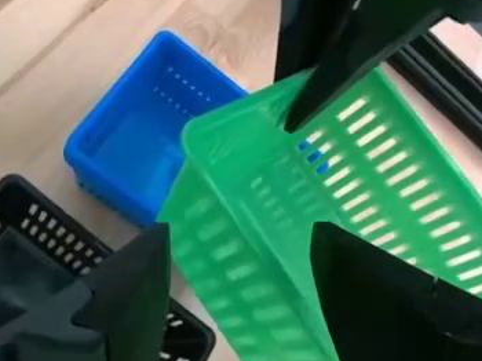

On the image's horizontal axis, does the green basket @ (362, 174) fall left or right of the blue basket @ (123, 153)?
right

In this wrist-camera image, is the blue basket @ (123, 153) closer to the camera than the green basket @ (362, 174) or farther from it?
farther

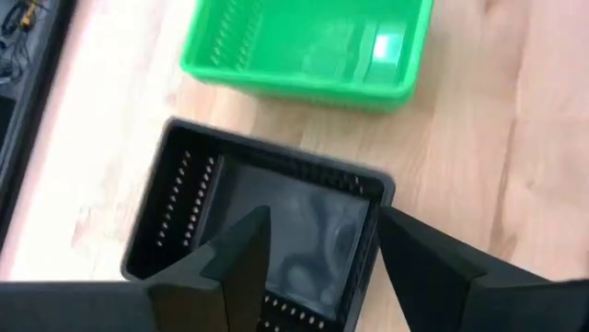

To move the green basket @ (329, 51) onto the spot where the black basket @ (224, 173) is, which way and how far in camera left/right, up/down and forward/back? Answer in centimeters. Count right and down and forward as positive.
-8.9, 10.1, 0.9

